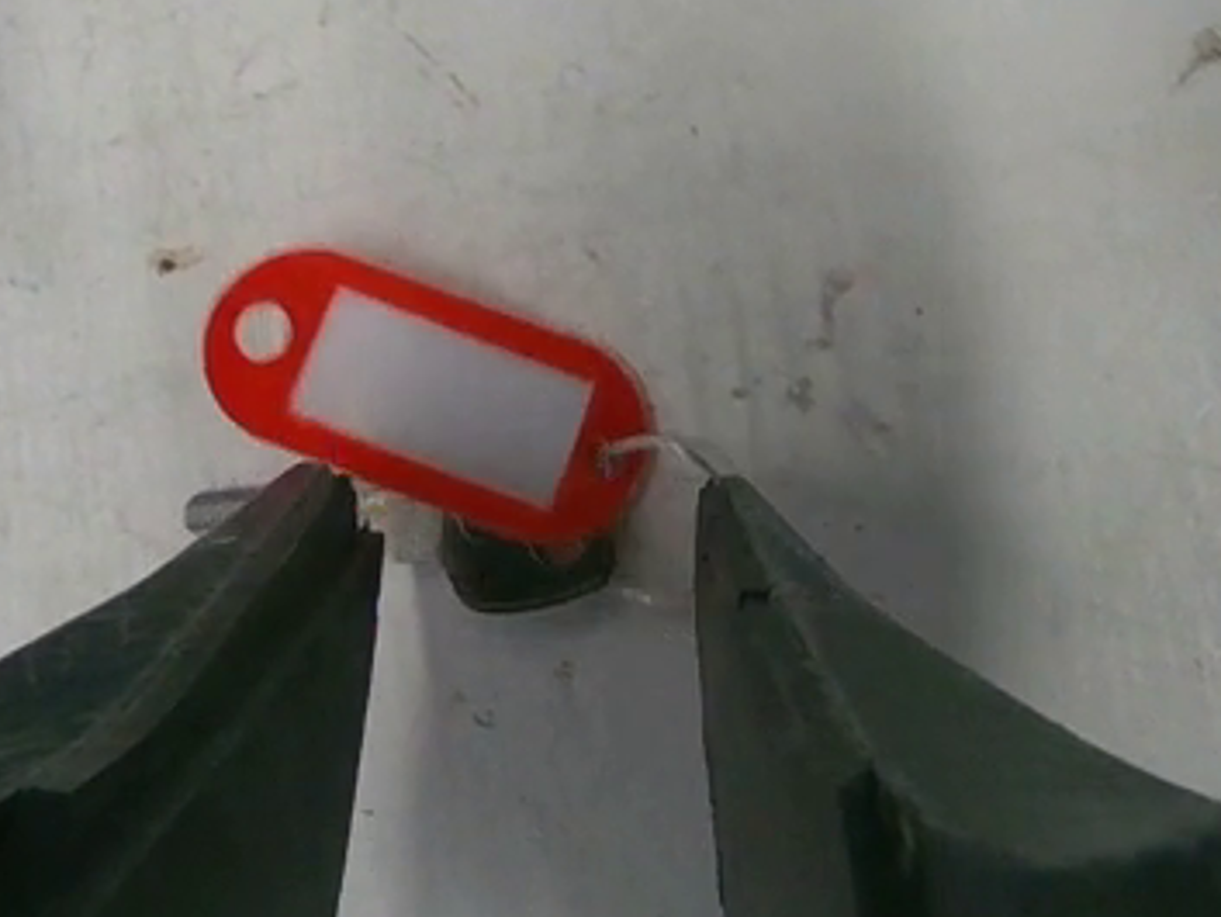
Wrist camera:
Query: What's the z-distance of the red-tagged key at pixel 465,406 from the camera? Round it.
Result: 16 centimeters
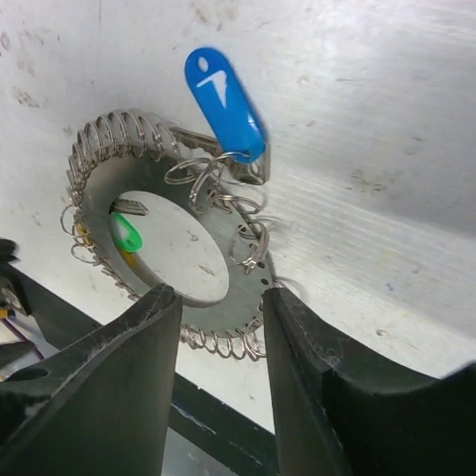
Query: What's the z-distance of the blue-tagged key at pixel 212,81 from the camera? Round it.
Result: 17 centimeters
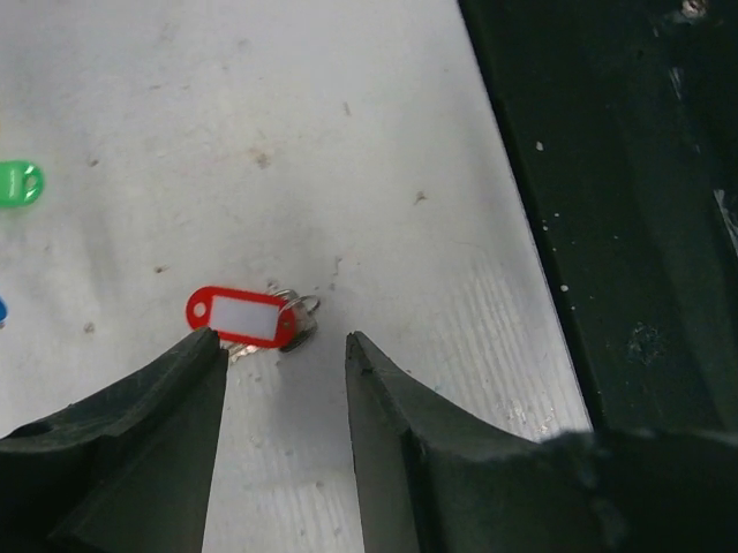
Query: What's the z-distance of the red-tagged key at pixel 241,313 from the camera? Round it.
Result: 21 centimeters
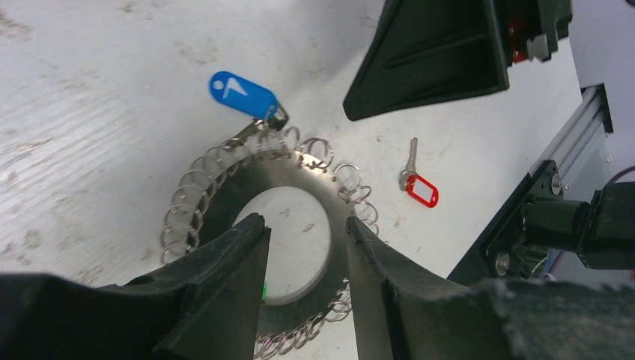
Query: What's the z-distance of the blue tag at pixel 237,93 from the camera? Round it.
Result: 22 centimeters
